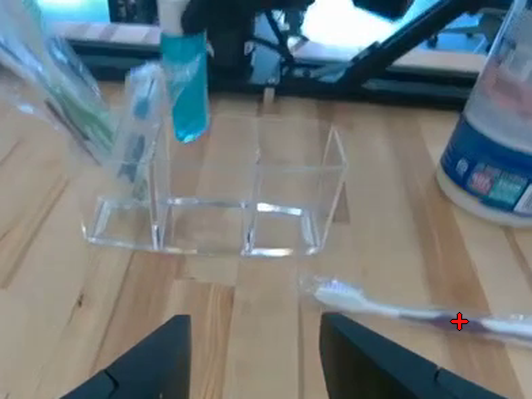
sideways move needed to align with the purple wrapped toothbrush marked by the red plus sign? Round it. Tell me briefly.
Maybe 0.14 m to the right.

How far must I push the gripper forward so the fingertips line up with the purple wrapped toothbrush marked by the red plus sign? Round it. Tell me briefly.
0.15 m from the fingertips.

